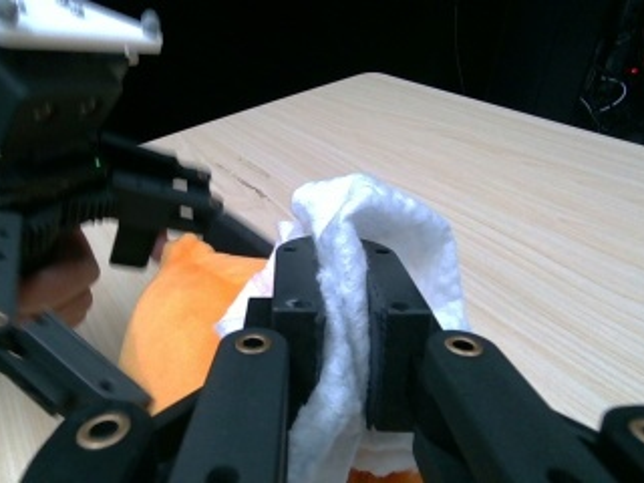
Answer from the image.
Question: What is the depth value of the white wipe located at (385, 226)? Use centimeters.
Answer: approximately 11.8 centimeters

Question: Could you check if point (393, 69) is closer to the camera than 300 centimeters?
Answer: yep

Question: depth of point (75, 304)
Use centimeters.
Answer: approximately 18.7 centimeters

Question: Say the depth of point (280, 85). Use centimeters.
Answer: approximately 87.9 centimeters

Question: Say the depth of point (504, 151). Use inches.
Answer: approximately 18.0 inches

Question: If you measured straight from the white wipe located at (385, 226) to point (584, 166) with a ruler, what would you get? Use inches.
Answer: approximately 15.4 inches

